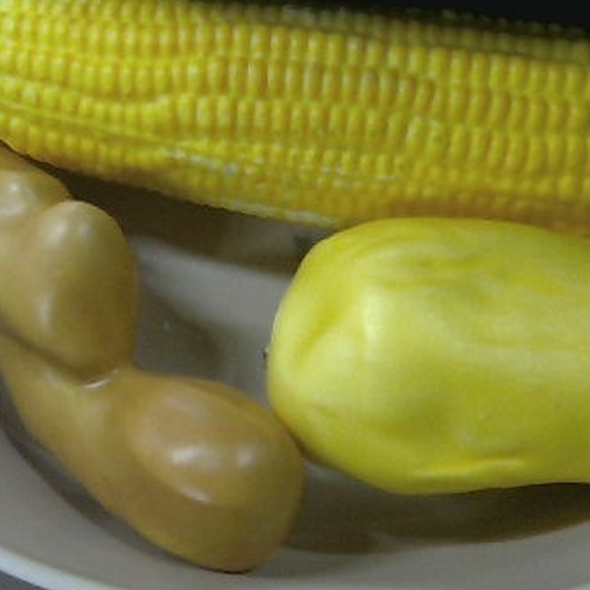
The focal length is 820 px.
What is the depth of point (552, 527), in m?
0.174
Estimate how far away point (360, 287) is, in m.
0.157
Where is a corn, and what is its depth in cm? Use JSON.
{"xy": [333, 118], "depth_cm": 17.1}
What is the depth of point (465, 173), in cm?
17.1
